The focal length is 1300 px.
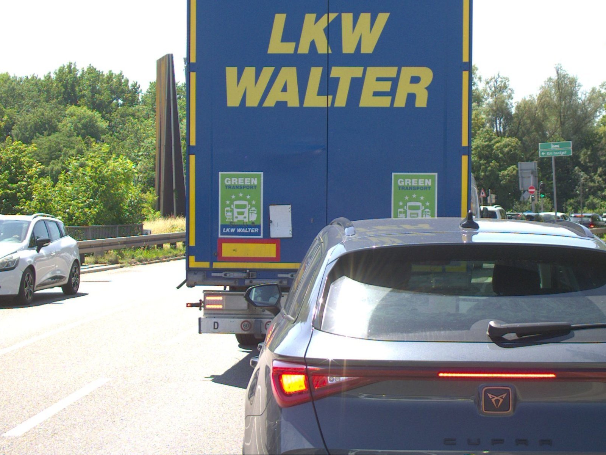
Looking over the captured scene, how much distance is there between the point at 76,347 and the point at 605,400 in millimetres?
10771

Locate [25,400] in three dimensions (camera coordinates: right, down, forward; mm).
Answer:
(-2185, 1358, 10207)

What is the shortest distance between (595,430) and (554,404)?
156 millimetres

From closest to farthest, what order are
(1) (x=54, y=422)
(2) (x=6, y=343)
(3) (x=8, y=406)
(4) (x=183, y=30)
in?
(1) (x=54, y=422) → (3) (x=8, y=406) → (4) (x=183, y=30) → (2) (x=6, y=343)

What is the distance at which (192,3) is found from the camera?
1162cm

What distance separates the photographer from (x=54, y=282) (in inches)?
852

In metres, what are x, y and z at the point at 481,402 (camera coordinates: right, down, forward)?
(0.56, 0.55, 4.10)

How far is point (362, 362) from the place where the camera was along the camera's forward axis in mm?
4277

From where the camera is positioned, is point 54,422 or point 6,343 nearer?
point 54,422

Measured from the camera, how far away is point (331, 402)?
432cm

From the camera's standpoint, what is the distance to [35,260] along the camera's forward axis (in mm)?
20919

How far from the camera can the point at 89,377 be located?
1161 cm

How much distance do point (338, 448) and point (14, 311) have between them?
1598cm

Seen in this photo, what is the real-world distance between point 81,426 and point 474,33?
4.93 m

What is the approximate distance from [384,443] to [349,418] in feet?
0.45

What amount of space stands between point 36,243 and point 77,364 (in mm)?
8857

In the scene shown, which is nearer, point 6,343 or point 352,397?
point 352,397

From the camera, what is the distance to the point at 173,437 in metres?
8.59

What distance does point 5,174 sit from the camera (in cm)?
4624

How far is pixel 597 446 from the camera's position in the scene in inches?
163

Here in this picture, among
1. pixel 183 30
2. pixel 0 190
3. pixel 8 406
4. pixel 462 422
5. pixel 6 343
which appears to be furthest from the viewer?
pixel 0 190

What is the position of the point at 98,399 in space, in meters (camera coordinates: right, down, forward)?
(-1.63, 1.36, 10.34)

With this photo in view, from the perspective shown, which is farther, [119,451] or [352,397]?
[119,451]
